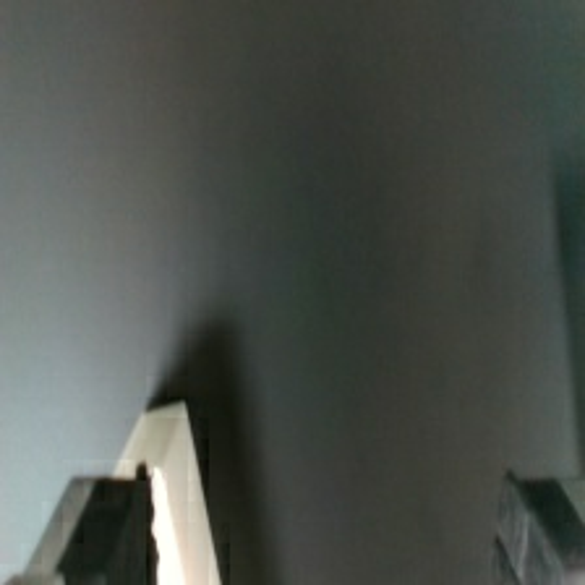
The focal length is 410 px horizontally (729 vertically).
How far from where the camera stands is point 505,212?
0.511ft

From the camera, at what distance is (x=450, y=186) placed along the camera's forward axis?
0.511 feet

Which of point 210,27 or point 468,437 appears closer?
point 210,27

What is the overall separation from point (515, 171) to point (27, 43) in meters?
0.186

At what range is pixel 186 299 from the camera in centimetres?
17.1

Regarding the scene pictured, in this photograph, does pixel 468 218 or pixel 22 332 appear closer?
pixel 468 218

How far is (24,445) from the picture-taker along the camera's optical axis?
19.0cm

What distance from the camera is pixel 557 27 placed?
14.3 centimetres

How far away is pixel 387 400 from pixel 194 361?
0.270ft

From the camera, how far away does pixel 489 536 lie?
0.179 meters

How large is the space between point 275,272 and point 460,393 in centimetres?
8.1

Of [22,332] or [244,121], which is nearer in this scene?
[244,121]

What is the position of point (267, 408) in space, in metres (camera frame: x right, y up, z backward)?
(-0.013, -0.029, -0.177)

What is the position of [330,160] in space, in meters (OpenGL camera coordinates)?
(0.013, 0.027, -0.157)

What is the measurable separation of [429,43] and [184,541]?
5.63 inches

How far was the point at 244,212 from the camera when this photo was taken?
0.163 m

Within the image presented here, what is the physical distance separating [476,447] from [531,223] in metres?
0.056

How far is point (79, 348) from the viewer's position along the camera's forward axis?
17.9cm

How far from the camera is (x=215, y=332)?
0.173m

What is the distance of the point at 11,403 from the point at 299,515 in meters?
0.133

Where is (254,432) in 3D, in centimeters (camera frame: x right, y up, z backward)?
(-1.8, -3.5, -18.0)
